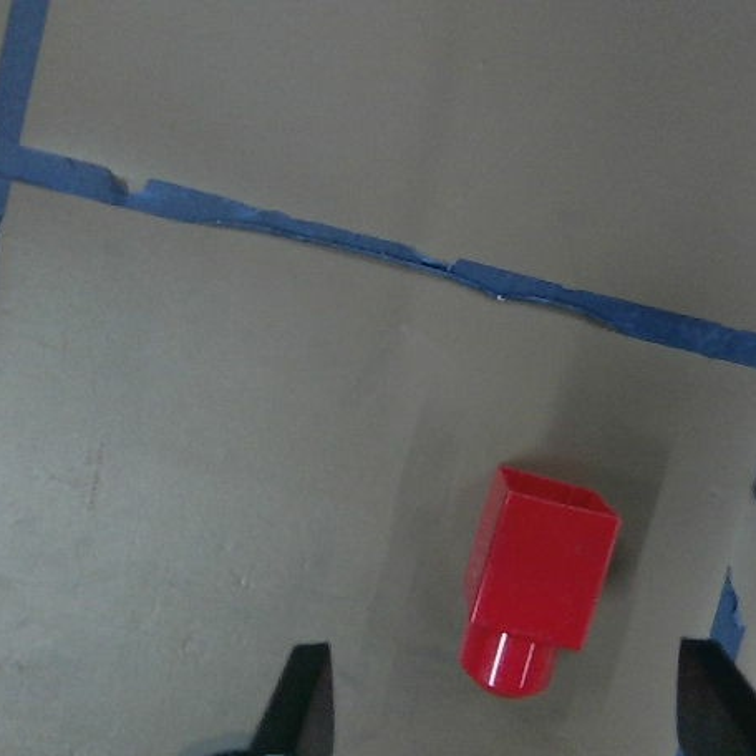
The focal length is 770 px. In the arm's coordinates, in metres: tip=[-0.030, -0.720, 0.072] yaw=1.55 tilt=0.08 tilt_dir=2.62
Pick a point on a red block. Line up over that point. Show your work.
Red block: pixel (547, 534)
Spot straight below the gripper: (486, 616)
Error right in the image: about 0.016 m
Error up in the image: about 0.021 m
Image right, in the arm's axes = (cos(yaw), sin(yaw)) = (cos(1.55), sin(1.55)) = (0.021, 1.000)
Image up, in the arm's axes = (-sin(yaw), cos(yaw)) = (-1.000, 0.021)
Move = error right * image right + error up * image up = 0.016 * (0.021, 1.000) + 0.021 * (-1.000, 0.021) = (-0.021, 0.016) m
Goal = tip + move = (-0.030, -0.720) + (-0.021, 0.016) = (-0.051, -0.704) m
Length of the move = sqrt((-0.021)^2 + 0.016^2) = 0.026 m
Lined up before moving (within 0.02 m)? 0.026 >= 0.02, so no
